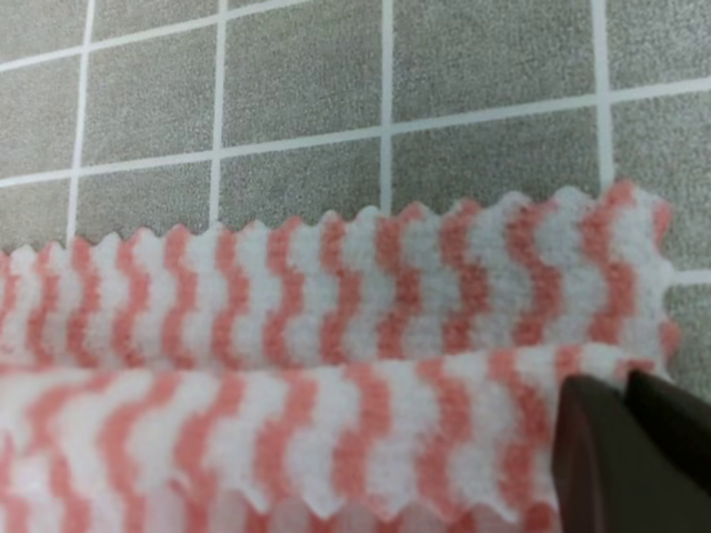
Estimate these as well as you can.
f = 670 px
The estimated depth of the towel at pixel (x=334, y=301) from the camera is 15.9 cm.
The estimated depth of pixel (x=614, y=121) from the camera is 14.1 cm.
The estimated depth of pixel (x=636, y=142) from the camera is 13.9 cm.
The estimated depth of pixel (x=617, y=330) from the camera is 13.4 cm.
